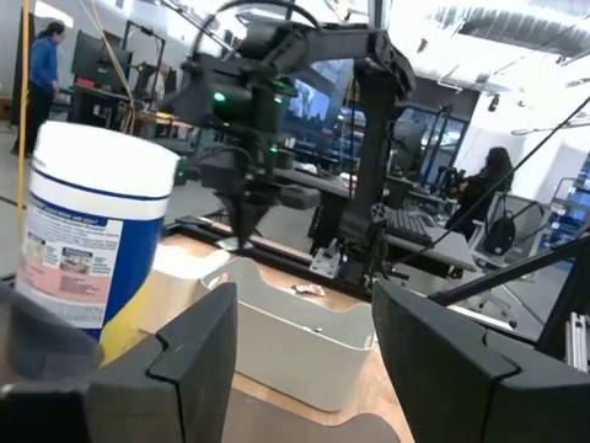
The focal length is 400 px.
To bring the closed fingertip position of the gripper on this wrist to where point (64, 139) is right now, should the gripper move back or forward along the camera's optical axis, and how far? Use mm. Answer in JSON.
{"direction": "forward", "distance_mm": 157}

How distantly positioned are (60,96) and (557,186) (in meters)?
5.594

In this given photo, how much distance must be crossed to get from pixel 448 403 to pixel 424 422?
0.47 inches

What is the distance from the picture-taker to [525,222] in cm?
400.3

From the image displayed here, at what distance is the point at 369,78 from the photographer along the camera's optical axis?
63.7cm

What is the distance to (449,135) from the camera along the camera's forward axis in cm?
488.3

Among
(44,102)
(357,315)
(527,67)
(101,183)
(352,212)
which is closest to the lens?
(101,183)

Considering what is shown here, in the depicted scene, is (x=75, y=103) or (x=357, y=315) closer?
(x=357, y=315)

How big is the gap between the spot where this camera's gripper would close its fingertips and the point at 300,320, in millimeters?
422

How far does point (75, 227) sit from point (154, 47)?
5.103 metres

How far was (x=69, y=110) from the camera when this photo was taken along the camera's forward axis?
12.794 feet

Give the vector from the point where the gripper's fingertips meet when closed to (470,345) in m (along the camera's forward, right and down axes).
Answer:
(-0.040, 0.028, 0.001)

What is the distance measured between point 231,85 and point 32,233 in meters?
0.255

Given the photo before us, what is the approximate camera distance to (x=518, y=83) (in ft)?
16.115

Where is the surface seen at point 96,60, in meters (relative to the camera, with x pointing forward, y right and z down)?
(4.150, -2.151, -1.738)

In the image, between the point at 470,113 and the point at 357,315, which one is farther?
the point at 470,113

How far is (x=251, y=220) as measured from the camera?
51.1 centimetres

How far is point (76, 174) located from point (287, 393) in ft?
0.955

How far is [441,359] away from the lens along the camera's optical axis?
0.074m

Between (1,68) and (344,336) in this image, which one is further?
(1,68)

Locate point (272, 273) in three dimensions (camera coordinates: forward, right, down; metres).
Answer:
(0.762, -0.045, 0.100)

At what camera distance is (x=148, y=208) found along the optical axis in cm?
31.0

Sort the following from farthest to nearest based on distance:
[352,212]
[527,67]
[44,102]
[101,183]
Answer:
[527,67], [44,102], [352,212], [101,183]

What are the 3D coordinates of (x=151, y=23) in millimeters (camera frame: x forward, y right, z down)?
(4639, -1717, -2360)

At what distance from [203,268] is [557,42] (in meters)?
5.084

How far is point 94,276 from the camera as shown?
29.7cm

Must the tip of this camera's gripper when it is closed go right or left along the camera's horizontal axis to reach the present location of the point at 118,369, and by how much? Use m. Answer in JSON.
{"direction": "left", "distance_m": 0.030}
